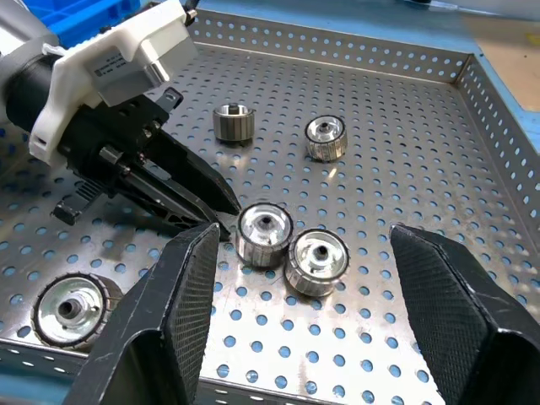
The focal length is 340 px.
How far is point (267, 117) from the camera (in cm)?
33.6
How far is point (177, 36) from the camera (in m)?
0.149
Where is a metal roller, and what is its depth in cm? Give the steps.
Position in the image: (265, 224)
Opposite edges: (259, 265), (268, 204)
Apparent size = √((268 - 259)² + (265 - 204)²) = 62 px
Actual size ≈ 4.1 cm
Depth = focal length × actual size / apparent size = 340 × 4.1 / 62 = 22.5 cm
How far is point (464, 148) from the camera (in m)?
0.334
